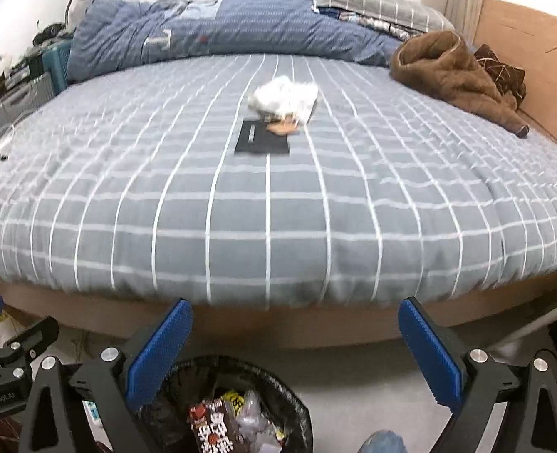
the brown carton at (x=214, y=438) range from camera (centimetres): 35.4
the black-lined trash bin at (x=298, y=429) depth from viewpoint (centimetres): 29.1
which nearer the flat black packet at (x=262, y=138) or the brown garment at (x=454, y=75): flat black packet
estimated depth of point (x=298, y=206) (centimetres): 21.7
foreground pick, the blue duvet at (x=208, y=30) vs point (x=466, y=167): point (x=466, y=167)
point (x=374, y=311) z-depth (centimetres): 28.2
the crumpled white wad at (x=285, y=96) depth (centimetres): 34.8
